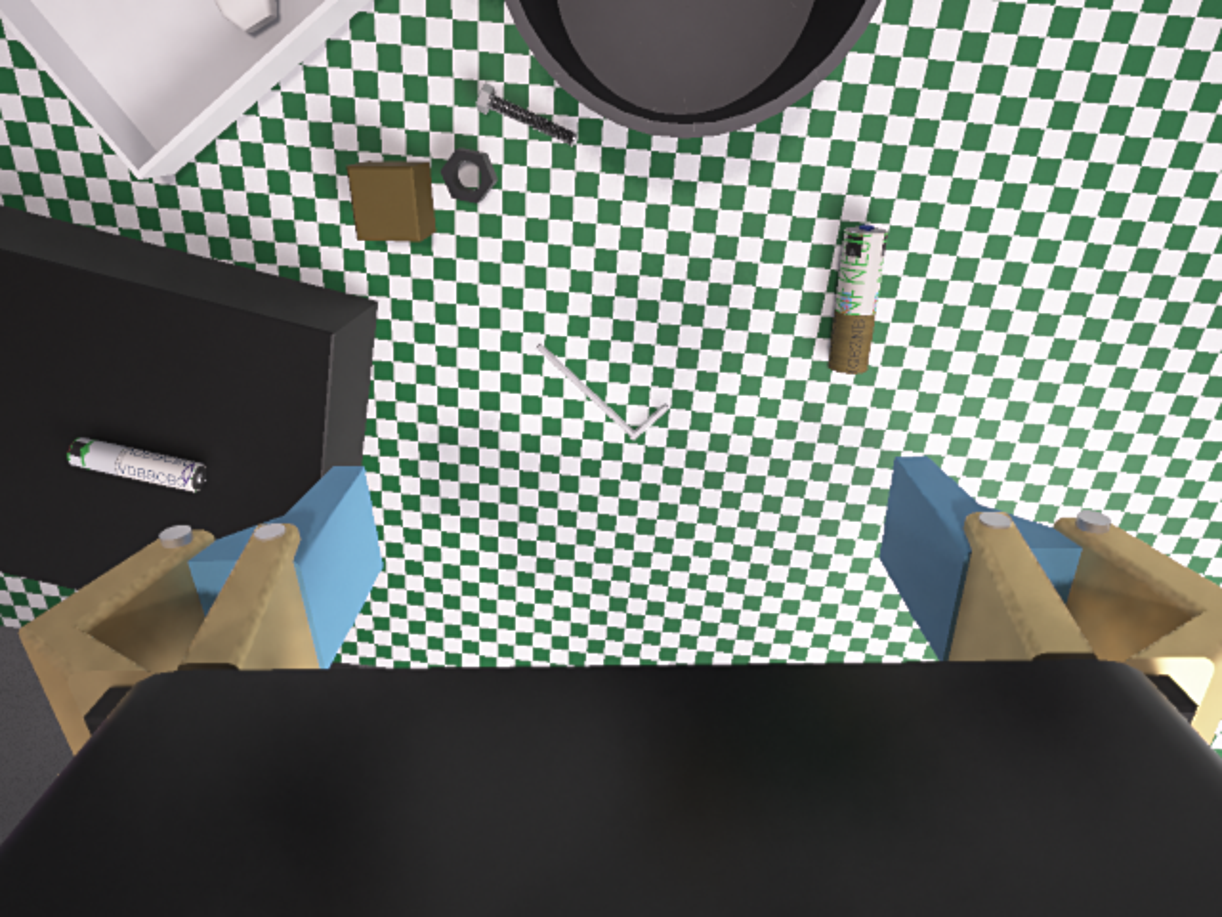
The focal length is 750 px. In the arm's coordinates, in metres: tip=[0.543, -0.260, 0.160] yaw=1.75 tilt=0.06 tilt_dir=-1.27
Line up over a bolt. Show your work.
Bolt: at (522, 115)
Spot straight below the gripper: (646, 315)
Gap right in the picture ~ -0.042 m
Gap up in the picture ~ 0.070 m
Picture right, in the arm's axes = (cos(yaw), sin(yaw)) = (cos(1.75), sin(1.75)) = (-0.178, 0.984)
Picture up, in the arm's axes = (-sin(yaw), cos(yaw)) = (-0.984, -0.178)
Move = gap right * picture right + gap up * picture up = -0.042 * (-0.178, 0.984) + 0.070 * (-0.984, -0.178) = (-0.061, -0.054) m
Target = tip + move = (0.543, -0.260) + (-0.061, -0.054) = (0.482, -0.314) m
Length of the move = sqrt((-0.061)**2 + (-0.054)**2) = 0.081 m
Lined up already (within 0.02 m)? 0.081 >= 0.02, so no
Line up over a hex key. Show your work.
Hex key: at (598, 402)
Spot straight below the gripper: (646, 315)
Gap right in the picture ~ -0.019 m
Gap up in the picture ~ -0.034 m
Picture right, in the arm's axes = (cos(yaw), sin(yaw)) = (cos(1.75), sin(1.75)) = (-0.178, 0.984)
Picture up, in the arm's axes = (-sin(yaw), cos(yaw)) = (-0.984, -0.178)
Move = gap right * picture right + gap up * picture up = -0.019 * (-0.178, 0.984) + (-0.034) * (-0.984, -0.178) = (0.037, -0.013) m
Target = tip + move = (0.543, -0.260) + (0.037, -0.013) = (0.580, -0.273) m
Length of the move = sqrt(0.037**2 + (-0.013)**2) = 0.039 m
Lined up already (within 0.02 m)? 0.039 >= 0.02, so no
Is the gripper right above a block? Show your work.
Block: at (392, 199)
Spot straight below the gripper: (646, 315)
Gap right in the picture ~ -0.084 m
Gap up in the picture ~ 0.045 m
Picture right, in the arm's axes = (cos(yaw), sin(yaw)) = (cos(1.75), sin(1.75)) = (-0.178, 0.984)
Picture up, in the arm's axes = (-sin(yaw), cos(yaw)) = (-0.984, -0.178)
Move = gap right * picture right + gap up * picture up = -0.084 * (-0.178, 0.984) + 0.045 * (-0.984, -0.178) = (-0.029, -0.091) m
Target = tip + move = (0.543, -0.260) + (-0.029, -0.091) = (0.514, -0.351) m
Length of the move = sqrt((-0.029)**2 + (-0.091)**2) = 0.096 m
Lined up (within 0.02 m)? 0.096 >= 0.02, so no
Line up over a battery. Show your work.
Battery: at (856, 298)
Spot straight below the gripper: (646, 315)
Gap right in the picture ~ 0.073 m
Gap up in the picture ~ 0.009 m
Picture right, in the arm's axes = (cos(yaw), sin(yaw)) = (cos(1.75), sin(1.75)) = (-0.178, 0.984)
Picture up, in the arm's axes = (-sin(yaw), cos(yaw)) = (-0.984, -0.178)
Move = gap right * picture right + gap up * picture up = 0.073 * (-0.178, 0.984) + 0.009 * (-0.984, -0.178) = (-0.022, 0.070) m
Target = tip + move = (0.543, -0.260) + (-0.022, 0.070) = (0.521, -0.190) m
Length of the move = sqrt((-0.022)**2 + 0.070**2) = 0.073 m
Lined up already (within 0.02 m)? 0.073 >= 0.02, so no
